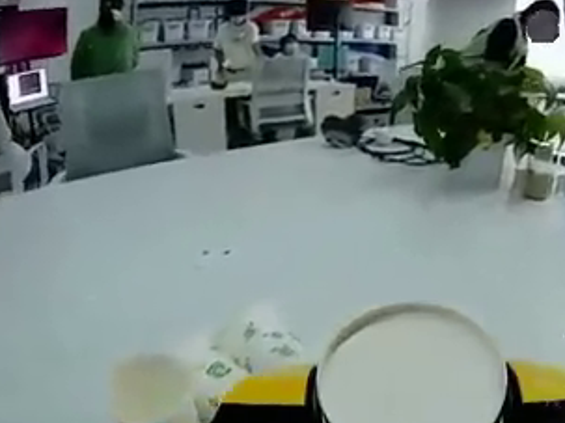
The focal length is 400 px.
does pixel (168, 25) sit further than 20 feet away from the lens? No
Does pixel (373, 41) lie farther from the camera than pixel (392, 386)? Yes
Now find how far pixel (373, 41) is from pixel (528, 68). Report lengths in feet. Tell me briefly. approx 18 feet
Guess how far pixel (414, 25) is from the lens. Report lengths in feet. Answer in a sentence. Its depth is about 19 feet.
